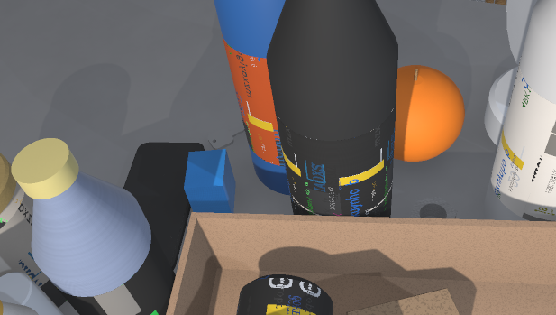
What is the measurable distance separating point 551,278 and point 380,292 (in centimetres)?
11.8

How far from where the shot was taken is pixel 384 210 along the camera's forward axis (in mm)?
412

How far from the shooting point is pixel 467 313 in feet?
1.343

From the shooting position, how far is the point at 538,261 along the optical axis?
395 mm

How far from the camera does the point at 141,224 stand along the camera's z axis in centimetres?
32.2

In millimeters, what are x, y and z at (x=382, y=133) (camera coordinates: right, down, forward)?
(63, -15, 345)

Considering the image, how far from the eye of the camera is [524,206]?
40.4 cm

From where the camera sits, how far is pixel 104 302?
32.4 centimetres

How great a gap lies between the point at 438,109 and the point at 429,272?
127 mm

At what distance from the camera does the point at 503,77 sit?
513mm

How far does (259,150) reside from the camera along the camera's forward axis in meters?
0.472

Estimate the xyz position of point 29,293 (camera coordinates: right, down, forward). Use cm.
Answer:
(-16.7, 9.2, 37.1)

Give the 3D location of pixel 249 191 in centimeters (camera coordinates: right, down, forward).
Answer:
(-2.6, 3.1, 50.8)

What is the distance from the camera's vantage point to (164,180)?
1.700 feet

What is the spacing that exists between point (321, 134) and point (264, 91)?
0.092 metres
